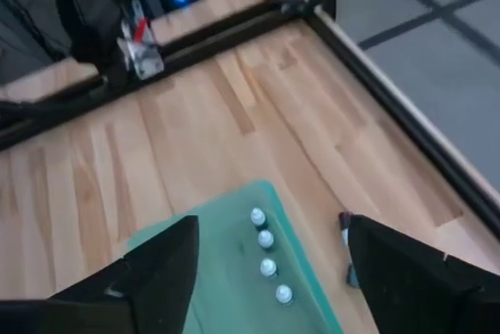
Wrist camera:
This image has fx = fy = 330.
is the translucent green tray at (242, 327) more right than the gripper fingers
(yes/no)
no
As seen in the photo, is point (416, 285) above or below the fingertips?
below
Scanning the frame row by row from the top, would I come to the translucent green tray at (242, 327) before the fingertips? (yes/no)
no
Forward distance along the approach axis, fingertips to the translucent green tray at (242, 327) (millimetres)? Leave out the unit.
198
